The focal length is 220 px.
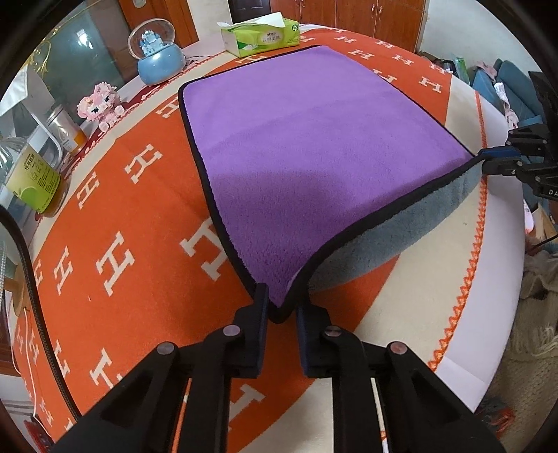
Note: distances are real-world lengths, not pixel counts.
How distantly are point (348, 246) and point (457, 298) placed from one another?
10.9 centimetres

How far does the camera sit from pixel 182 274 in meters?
0.15

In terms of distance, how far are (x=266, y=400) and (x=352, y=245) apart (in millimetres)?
118

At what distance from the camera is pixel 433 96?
0.741ft

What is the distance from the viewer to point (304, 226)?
152 mm

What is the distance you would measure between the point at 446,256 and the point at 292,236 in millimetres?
131

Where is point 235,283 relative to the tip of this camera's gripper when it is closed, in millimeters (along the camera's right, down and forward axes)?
(-29, -2, 14)

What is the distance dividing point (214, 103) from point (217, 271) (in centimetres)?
20.8

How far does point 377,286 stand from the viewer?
0.441 feet

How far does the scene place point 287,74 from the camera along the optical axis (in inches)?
9.43

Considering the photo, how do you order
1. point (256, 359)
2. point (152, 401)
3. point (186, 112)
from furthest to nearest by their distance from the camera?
1. point (186, 112)
2. point (256, 359)
3. point (152, 401)

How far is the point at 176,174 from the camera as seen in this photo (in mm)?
188

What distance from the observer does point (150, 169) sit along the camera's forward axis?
0.646ft

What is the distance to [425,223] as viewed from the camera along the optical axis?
0.461 feet

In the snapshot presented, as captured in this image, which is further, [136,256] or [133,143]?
[133,143]

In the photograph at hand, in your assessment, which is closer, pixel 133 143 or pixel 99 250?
pixel 99 250

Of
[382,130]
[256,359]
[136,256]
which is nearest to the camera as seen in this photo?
[256,359]

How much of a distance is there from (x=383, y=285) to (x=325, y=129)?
0.501 ft

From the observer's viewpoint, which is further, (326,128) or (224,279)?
(326,128)

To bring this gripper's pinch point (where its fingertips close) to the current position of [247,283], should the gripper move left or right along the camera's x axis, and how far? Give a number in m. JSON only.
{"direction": "left", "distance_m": 0.019}

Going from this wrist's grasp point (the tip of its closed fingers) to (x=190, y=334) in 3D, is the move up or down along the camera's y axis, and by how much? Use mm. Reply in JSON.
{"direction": "down", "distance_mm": 35}

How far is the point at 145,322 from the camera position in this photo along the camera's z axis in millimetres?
136

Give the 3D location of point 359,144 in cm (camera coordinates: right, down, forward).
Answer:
(7.7, -8.7, 17.9)

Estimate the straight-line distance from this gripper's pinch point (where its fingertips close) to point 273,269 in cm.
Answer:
1.7

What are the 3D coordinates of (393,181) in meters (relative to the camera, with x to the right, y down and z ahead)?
(0.101, -0.048, 0.162)

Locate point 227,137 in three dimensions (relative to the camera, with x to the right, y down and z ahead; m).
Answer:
(-0.050, -0.099, 0.194)

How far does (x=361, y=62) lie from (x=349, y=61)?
0.04 metres
